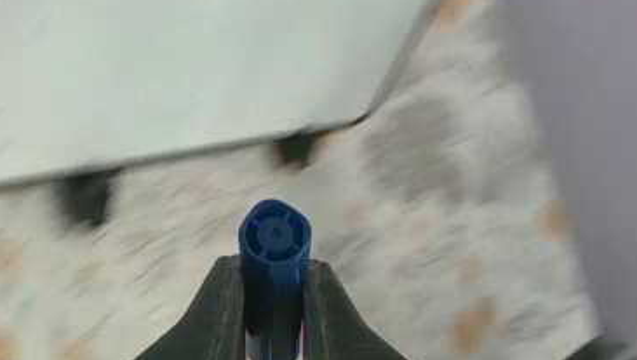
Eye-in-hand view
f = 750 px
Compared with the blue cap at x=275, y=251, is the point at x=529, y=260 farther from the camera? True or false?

True

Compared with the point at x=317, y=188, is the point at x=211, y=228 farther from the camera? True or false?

False

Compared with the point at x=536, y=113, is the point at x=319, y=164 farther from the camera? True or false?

False

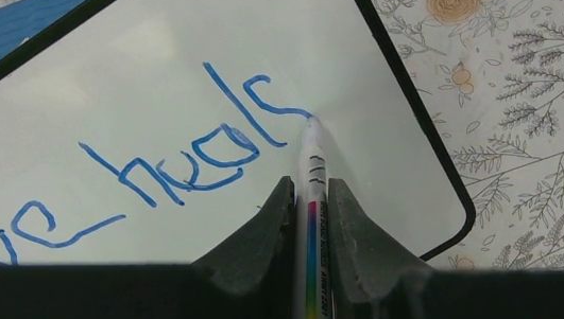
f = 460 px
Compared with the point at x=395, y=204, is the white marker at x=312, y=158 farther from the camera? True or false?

False

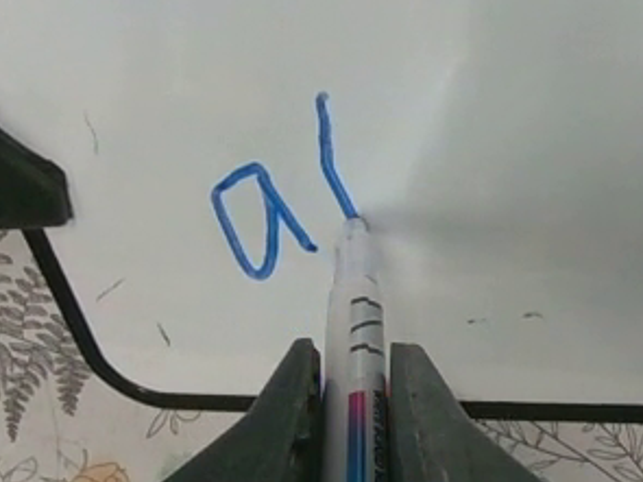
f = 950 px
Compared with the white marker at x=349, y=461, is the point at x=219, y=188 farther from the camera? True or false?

True

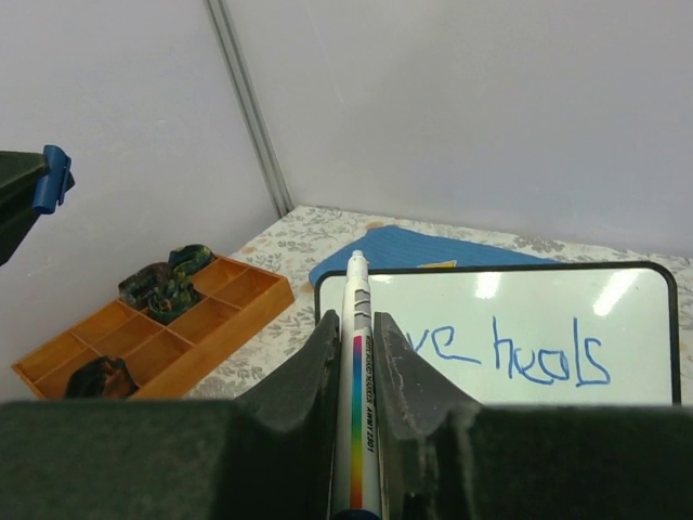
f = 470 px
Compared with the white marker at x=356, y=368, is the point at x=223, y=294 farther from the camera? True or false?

True

